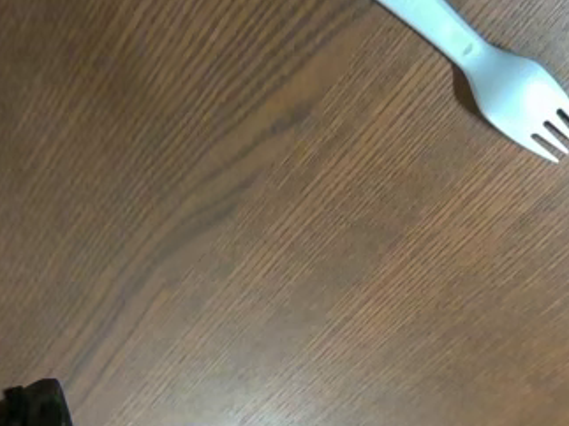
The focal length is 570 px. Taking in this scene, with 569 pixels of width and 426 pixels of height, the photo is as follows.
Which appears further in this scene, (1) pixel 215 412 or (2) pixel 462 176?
(1) pixel 215 412

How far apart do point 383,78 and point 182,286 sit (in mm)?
123

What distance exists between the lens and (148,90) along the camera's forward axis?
0.210 meters

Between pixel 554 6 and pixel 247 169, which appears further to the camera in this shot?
pixel 247 169

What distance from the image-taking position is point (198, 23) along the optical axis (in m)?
0.198

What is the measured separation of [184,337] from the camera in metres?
0.269

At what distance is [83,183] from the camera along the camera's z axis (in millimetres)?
230

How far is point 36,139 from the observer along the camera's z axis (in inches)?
8.74

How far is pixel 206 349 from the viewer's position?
10.71 inches

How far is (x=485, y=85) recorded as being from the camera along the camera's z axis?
19.5cm

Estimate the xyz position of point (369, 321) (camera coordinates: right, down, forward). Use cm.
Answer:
(3.9, 5.0, 26.1)

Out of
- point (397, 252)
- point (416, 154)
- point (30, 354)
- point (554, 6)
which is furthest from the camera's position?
point (30, 354)

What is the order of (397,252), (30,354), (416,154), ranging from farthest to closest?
(30,354), (397,252), (416,154)

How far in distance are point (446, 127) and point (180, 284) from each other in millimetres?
130

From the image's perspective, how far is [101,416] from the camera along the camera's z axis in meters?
0.296

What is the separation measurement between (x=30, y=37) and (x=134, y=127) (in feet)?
0.146

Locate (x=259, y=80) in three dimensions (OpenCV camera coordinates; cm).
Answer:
(-0.8, -4.8, 20.7)

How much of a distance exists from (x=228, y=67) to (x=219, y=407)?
17.2 cm

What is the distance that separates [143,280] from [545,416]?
0.707ft

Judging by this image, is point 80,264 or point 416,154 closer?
point 416,154

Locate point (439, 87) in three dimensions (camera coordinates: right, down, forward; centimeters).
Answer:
(5.7, -4.6, 20.4)

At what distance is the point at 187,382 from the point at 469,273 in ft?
0.472

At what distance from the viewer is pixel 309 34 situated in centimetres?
19.7
